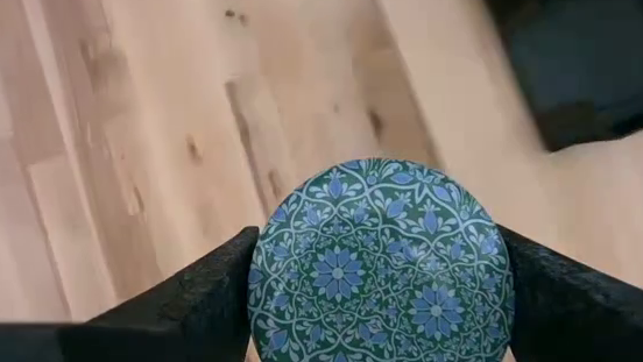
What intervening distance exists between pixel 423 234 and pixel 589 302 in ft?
0.10

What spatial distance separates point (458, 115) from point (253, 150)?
0.21 m

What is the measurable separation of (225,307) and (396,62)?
346 mm

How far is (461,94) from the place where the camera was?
0.37m

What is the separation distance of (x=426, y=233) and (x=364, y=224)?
14 mm

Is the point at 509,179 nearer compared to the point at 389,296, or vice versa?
the point at 389,296

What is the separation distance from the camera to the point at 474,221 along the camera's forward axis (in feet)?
0.27

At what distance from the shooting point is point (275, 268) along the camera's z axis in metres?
0.08

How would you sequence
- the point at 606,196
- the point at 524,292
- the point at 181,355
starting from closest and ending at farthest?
the point at 181,355, the point at 524,292, the point at 606,196

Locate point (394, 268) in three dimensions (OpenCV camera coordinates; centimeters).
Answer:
(1.6, 1.9, 8.0)

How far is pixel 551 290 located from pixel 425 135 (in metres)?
0.31

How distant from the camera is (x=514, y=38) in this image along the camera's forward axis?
36.4cm

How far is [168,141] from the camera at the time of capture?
0.39 metres

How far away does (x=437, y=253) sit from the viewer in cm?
8.0

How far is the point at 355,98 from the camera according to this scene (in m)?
0.38

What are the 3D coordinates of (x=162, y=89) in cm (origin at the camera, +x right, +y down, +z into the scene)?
(-16.2, -9.4, 38.8)

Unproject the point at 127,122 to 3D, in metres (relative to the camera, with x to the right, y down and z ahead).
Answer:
(-0.198, -0.060, 0.390)

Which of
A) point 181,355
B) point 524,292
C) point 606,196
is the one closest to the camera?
point 181,355

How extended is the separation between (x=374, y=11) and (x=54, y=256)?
41.3 cm

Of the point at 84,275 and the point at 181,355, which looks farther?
the point at 84,275

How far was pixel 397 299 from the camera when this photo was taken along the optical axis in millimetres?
78

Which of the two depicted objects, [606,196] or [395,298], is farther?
[606,196]

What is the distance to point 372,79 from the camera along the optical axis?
1.237 feet
